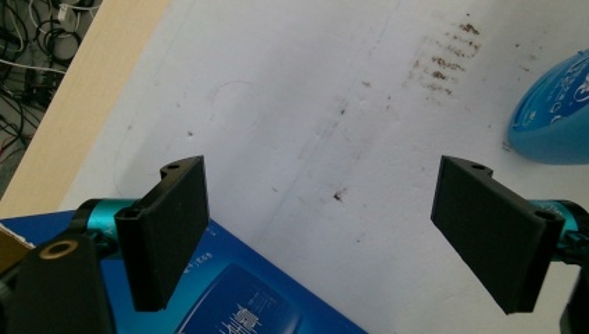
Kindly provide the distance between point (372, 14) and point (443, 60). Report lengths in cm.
roughly 7.4 centimetres
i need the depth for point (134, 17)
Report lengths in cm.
roughly 33.1 centimetres
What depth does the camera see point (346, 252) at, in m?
roughly 0.269 metres
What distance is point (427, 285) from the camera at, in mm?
roughly 257 millimetres
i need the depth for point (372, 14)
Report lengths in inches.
roughly 10.5 inches
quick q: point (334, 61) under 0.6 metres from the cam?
yes
